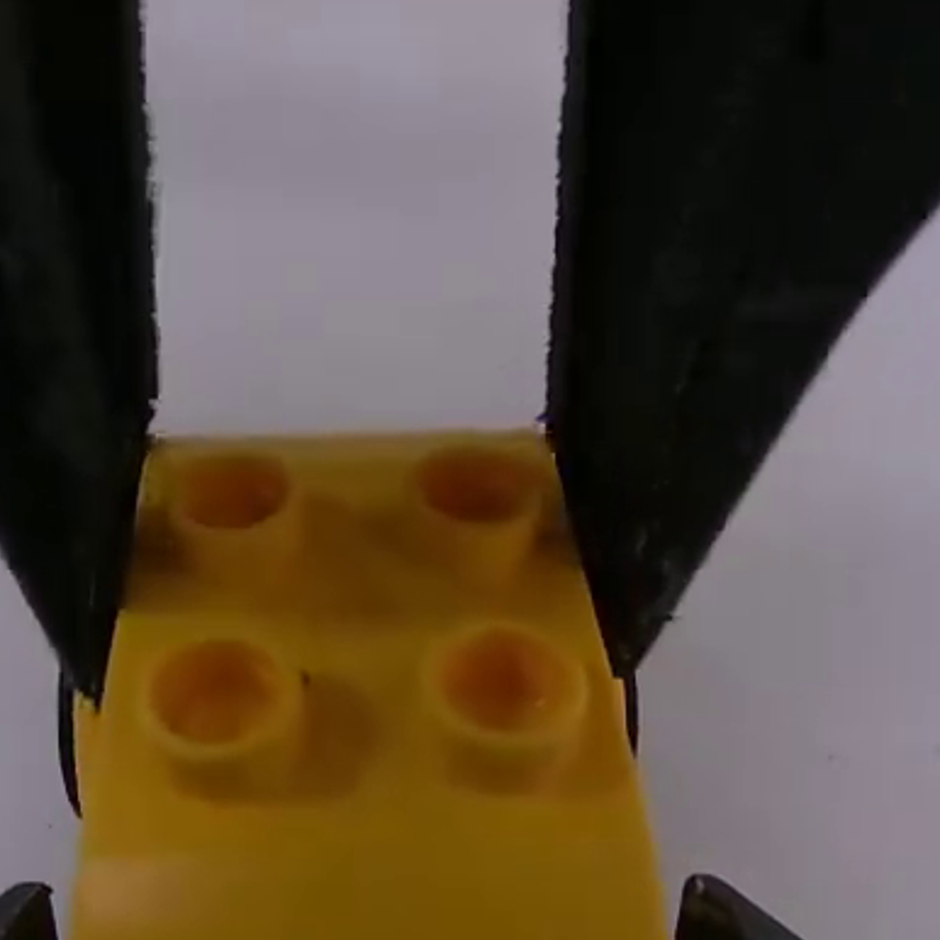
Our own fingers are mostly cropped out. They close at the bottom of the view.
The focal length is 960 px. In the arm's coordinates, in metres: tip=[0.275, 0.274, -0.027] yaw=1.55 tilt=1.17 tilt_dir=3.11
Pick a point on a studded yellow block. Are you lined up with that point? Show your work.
Studded yellow block: at (368, 929)
Spot straight below the gripper: (370, 931)
Error right in the picture ≈ -0.001 m
Error up in the picture ≈ -0.014 m
Picture right, in the arm's axes = (cos(yaw), sin(yaw)) = (cos(1.55), sin(1.55)) = (0.021, 1.000)
Picture up, in the arm's axes = (-sin(yaw), cos(yaw)) = (-1.000, 0.021)
Move = error right × picture right + error up × picture up = -0.001 × (0.021, 1.000) + (-0.014) × (-1.000, 0.021) = (0.014, -0.001) m
Goal = tip + move = (0.275, 0.274) + (0.014, -0.001) = (0.289, 0.273) m
Distance to move = √(0.014² + (-0.001)²) = 0.014 m
Lined up (within 0.02 m)? 0.014 < 0.02, so yes
